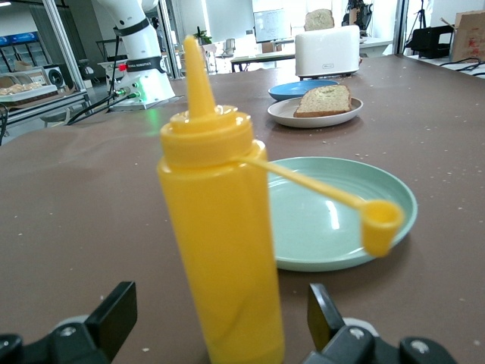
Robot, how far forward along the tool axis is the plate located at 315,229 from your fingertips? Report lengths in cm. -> 11.8 centimetres
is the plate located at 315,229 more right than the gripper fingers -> Yes
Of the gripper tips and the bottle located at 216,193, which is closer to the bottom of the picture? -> The gripper tips
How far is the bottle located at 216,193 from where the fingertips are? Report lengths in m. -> 0.078 metres
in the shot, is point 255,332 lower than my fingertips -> Yes
